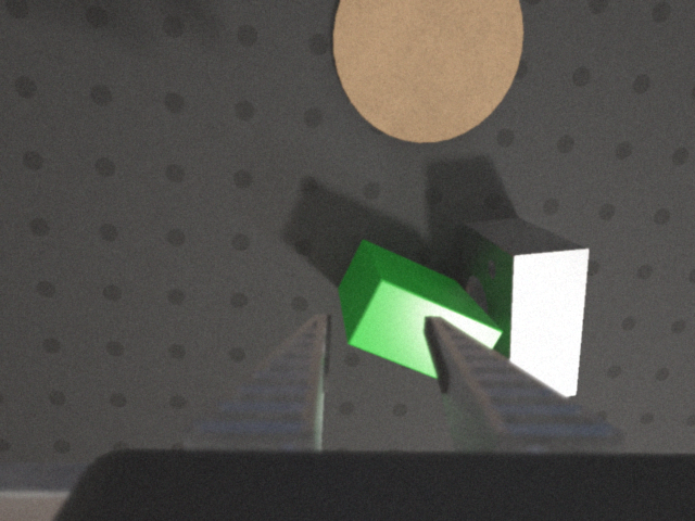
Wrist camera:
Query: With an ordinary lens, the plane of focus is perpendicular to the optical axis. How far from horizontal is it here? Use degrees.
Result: 18
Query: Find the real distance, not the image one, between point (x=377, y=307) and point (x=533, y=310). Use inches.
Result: 3.0
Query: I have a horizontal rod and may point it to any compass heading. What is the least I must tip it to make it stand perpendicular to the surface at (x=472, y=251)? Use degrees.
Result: 0
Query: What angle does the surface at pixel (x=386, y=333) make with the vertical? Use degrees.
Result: 90
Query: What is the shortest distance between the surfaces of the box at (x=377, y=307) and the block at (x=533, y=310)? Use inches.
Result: 0.2
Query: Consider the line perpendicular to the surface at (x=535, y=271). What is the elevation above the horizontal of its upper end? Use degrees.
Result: 90
